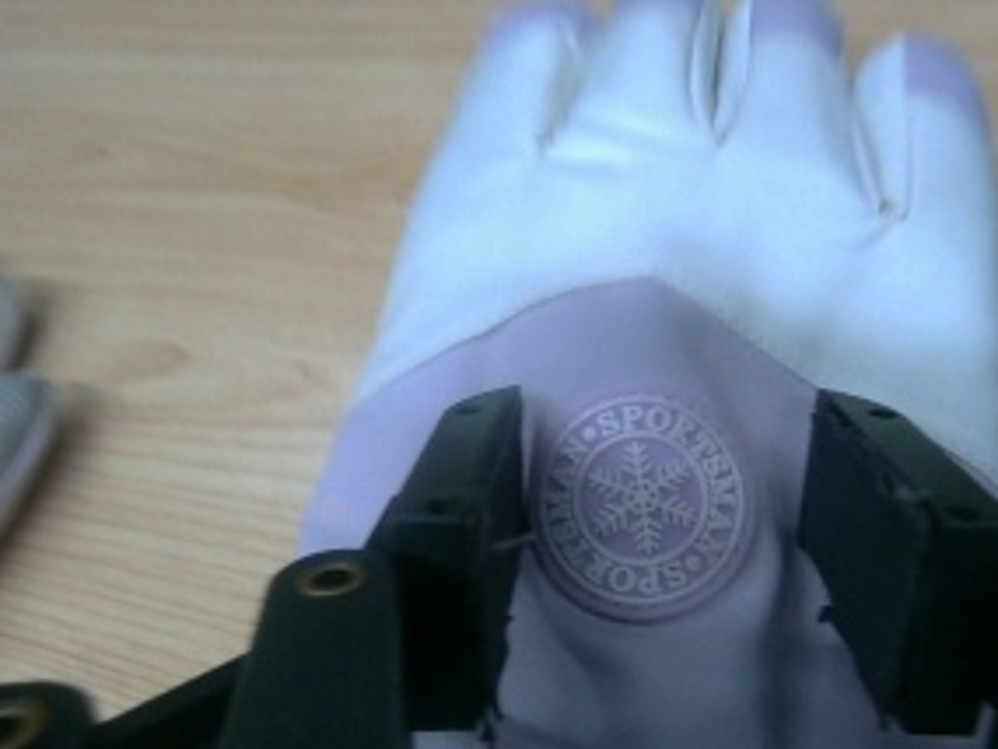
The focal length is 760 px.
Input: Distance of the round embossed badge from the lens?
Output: 8.8 cm.
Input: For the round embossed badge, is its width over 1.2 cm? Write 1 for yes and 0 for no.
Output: 1
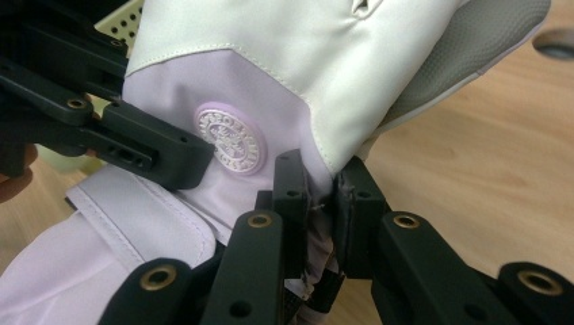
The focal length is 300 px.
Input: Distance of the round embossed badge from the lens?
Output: 10.0 cm.
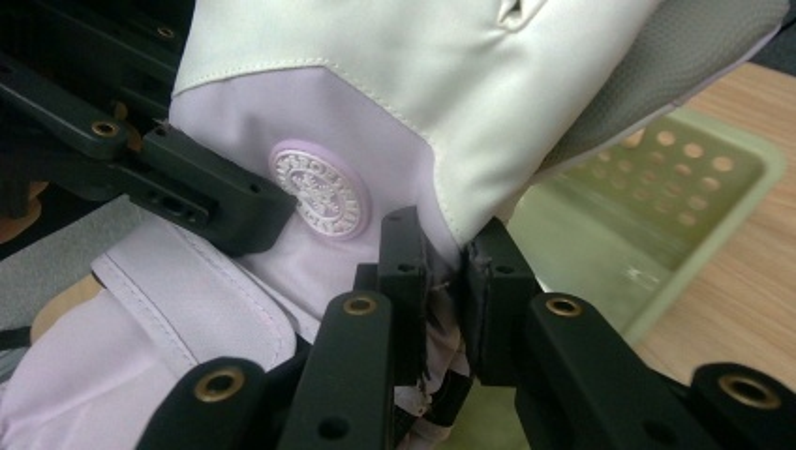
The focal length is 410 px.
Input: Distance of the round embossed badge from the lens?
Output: 10.2 cm.
